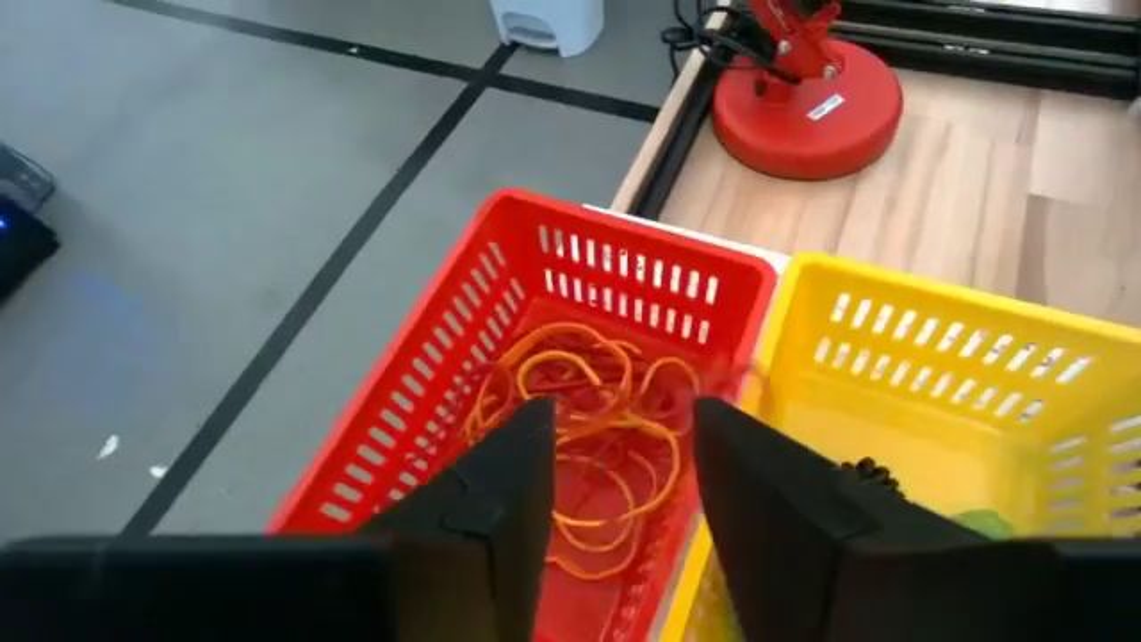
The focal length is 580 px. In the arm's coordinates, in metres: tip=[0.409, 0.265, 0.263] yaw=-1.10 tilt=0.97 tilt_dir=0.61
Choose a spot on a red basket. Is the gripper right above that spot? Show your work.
Red basket: pixel (553, 261)
Where the gripper would land: (659, 526)
Error right in the image ~ -0.035 m
Error up in the image ~ 0.116 m
Image right, in the arm's axes = (cos(yaw), sin(yaw)) = (cos(-1.10), sin(-1.10)) = (0.454, -0.891)
Image up, in the arm's axes = (-sin(yaw), cos(yaw)) = (0.891, 0.454)
Move = error right * image right + error up * image up = -0.035 * (0.454, -0.891) + 0.116 * (0.891, 0.454) = (0.087, 0.084) m
Target = tip + move = (0.409, 0.265) + (0.087, 0.084) = (0.496, 0.349) m
Distance to move = sqrt(0.087**2 + 0.084**2) = 0.121 m
Lined up (within 0.02 m)? 0.121 >= 0.02, so no
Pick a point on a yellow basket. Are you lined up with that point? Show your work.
Yellow basket: pixel (956, 382)
Where the gripper would land: (659, 526)
Error right in the image ~ 0.109 m
Error up in the image ~ 0.055 m
Image right, in the arm's axes = (cos(yaw), sin(yaw)) = (cos(-1.10), sin(-1.10)) = (0.454, -0.891)
Image up, in the arm's axes = (-sin(yaw), cos(yaw)) = (0.891, 0.454)
Move = error right * image right + error up * image up = 0.109 * (0.454, -0.891) + 0.055 * (0.891, 0.454) = (0.098, -0.072) m
Target = tip + move = (0.409, 0.265) + (0.098, -0.072) = (0.507, 0.193) m
Distance to move = sqrt(0.098**2 + (-0.072)**2) = 0.122 m
Lined up (within 0.02 m)? 0.122 >= 0.02, so no
